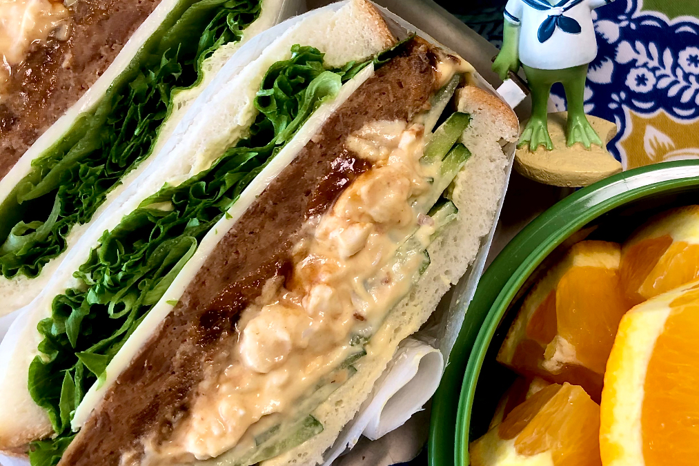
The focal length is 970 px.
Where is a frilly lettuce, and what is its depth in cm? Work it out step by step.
Position in the image: (163, 248)
Opposite edges: (31, 460), (321, 55)
Span in the image = sqrt((321 - 31)**2 + (460 - 55)**2) = 498 px
Real span ~ 10.2 cm
Distance = focal length * real span / span in the image = 970 * 10.2 / 498 = 19.9 cm
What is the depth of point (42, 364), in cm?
19.7
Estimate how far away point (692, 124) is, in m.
0.25
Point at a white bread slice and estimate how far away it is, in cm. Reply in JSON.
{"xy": [372, 366], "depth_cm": 20.4}
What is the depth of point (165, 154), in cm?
21.0
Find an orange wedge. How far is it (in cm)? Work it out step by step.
Position in the image: (570, 319)
Opposite edges: (539, 375), (609, 243)
Span in the image = sqrt((609 - 539)**2 + (375 - 243)**2) = 149 px
Real span ~ 3.1 cm
Distance = focal length * real span / span in the image = 970 * 3.1 / 149 = 20.2 cm
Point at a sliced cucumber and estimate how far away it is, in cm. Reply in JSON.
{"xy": [261, 447], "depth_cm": 19.3}
